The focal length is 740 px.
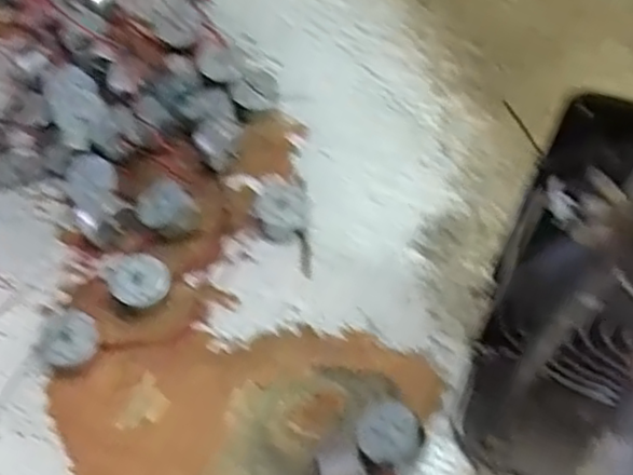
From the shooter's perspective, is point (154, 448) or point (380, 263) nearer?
point (154, 448)

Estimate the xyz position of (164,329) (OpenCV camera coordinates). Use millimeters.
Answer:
(-65, 39, 313)

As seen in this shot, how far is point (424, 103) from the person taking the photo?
1.242ft

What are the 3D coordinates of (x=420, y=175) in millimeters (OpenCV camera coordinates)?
(49, -30, 354)

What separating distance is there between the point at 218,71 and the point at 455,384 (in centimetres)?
19.4

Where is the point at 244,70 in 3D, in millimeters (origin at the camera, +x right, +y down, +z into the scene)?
(-37, -86, 380)

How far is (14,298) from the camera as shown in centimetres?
31.9

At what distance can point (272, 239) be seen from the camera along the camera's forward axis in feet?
1.100

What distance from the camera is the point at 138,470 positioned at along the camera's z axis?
283 mm

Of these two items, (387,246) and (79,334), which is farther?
(387,246)

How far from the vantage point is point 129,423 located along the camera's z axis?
29.3 cm

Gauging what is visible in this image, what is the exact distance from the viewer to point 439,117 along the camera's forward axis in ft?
1.224

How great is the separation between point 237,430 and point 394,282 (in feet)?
0.305

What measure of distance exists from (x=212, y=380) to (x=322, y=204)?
9.7 centimetres

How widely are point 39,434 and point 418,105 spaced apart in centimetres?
23.5

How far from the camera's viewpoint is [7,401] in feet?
0.949

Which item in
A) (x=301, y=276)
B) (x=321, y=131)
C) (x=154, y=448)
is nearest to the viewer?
(x=154, y=448)

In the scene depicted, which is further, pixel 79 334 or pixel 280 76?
pixel 280 76

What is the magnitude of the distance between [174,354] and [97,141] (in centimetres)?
10.7

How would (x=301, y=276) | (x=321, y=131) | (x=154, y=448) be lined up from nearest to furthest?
(x=154, y=448)
(x=301, y=276)
(x=321, y=131)

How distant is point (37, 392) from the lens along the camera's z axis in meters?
0.295

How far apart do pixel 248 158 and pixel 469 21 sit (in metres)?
0.150

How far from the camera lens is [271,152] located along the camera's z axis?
0.362 m
